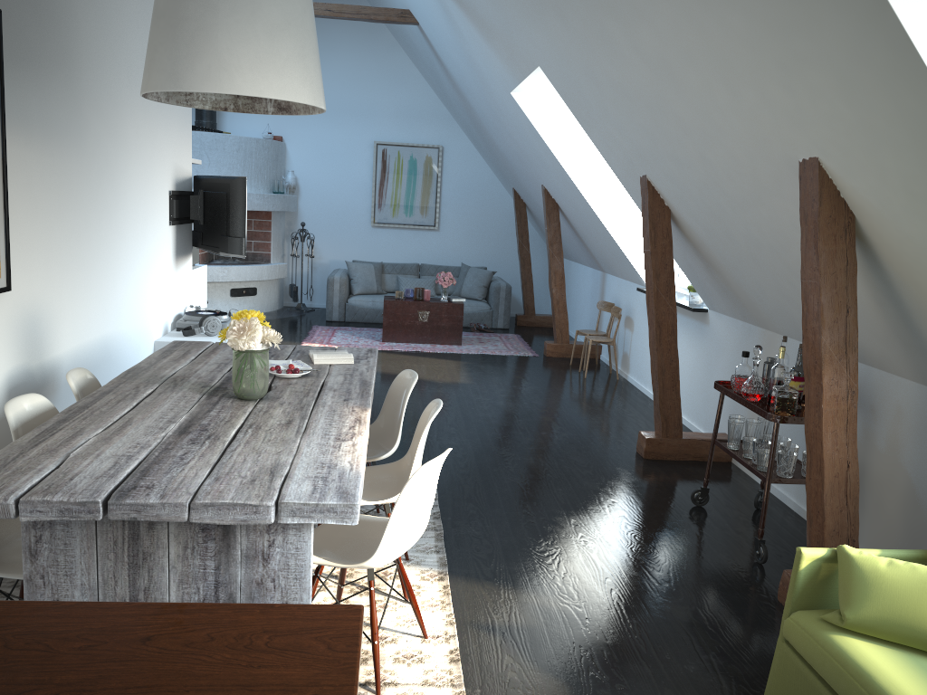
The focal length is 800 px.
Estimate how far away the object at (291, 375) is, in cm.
376.7
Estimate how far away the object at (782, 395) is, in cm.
381.4
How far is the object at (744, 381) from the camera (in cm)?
425.1
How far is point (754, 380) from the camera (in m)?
4.041
